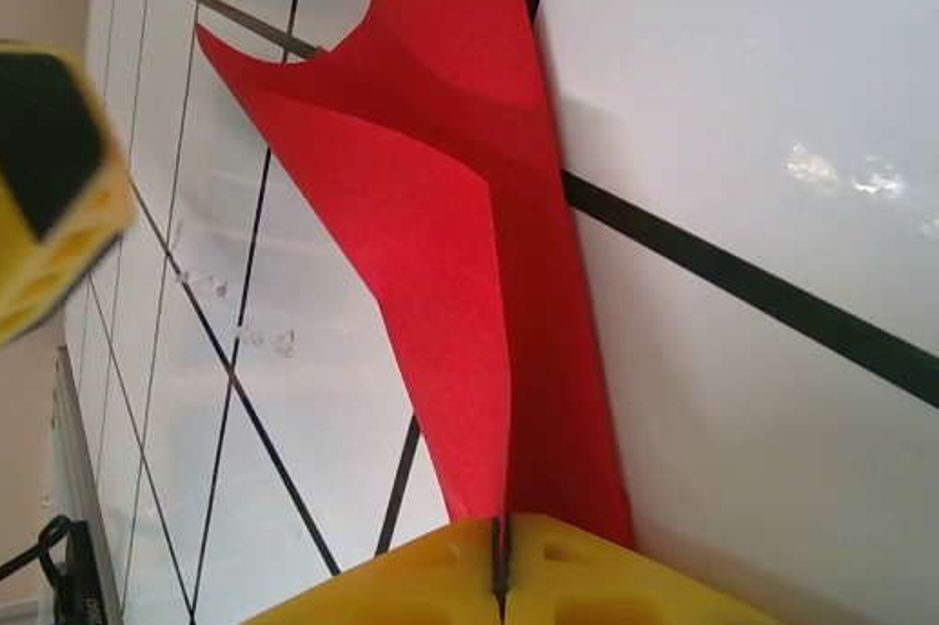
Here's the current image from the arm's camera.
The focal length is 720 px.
Q: Advance the TCP 1 in along its approach direction: would it remain short of the red paper near [454, 213]? True or false?
A: True.
Q: how much do we shift the wrist sideways to center the fingers on the red paper near [454, 213]
A: For the fingers to line up with the red paper near [454, 213], the hand should shift 0.3 in left.
